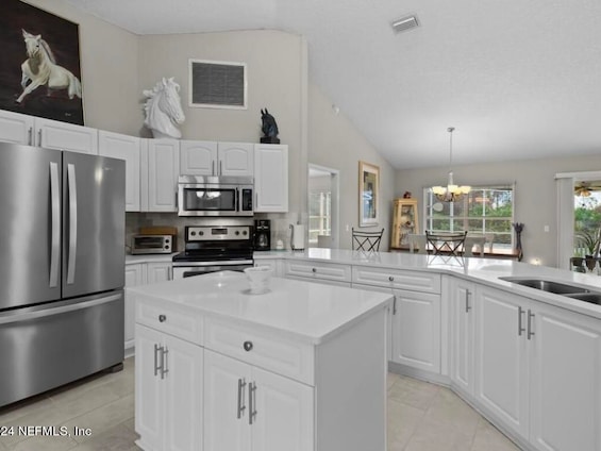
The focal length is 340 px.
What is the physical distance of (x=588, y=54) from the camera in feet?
12.3

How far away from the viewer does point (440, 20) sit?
12.1 feet

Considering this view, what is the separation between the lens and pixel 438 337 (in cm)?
251

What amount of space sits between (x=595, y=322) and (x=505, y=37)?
3634mm

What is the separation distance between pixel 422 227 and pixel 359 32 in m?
5.33

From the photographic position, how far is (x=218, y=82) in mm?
4146

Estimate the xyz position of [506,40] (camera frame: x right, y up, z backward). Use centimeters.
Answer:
(239, 213, -378)

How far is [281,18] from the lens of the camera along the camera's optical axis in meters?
4.03

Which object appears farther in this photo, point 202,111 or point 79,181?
point 202,111

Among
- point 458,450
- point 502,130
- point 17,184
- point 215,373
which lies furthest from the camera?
point 502,130

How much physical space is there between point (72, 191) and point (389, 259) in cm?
259

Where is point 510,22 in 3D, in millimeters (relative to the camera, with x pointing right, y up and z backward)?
(2271, 2192, -3536)

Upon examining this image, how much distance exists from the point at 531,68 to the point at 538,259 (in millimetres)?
4198

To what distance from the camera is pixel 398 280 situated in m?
2.68

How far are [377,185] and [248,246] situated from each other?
4249mm

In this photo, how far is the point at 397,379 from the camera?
268cm

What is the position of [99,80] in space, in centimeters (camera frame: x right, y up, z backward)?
(-214, 155, -368)

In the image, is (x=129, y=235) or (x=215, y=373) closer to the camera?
(x=215, y=373)

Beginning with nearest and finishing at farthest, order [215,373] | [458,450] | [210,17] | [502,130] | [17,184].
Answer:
1. [215,373]
2. [458,450]
3. [17,184]
4. [210,17]
5. [502,130]

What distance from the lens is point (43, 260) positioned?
2422 mm

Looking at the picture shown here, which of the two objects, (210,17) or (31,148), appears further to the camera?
(210,17)

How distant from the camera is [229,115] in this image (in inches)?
164

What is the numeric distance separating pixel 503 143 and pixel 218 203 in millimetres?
5512
